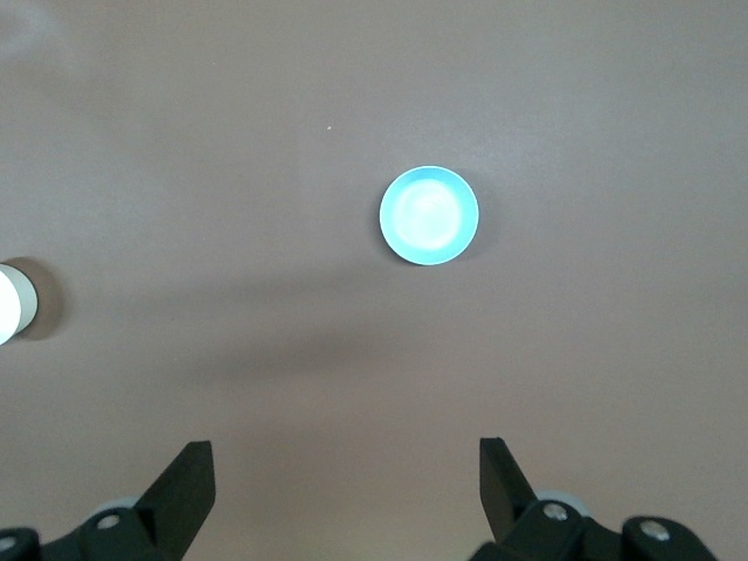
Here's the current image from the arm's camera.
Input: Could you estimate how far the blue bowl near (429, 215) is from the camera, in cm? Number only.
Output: 58.9
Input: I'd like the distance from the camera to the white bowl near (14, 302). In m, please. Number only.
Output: 0.575
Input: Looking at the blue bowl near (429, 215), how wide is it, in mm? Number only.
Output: 126
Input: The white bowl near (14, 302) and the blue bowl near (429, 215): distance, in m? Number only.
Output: 0.545
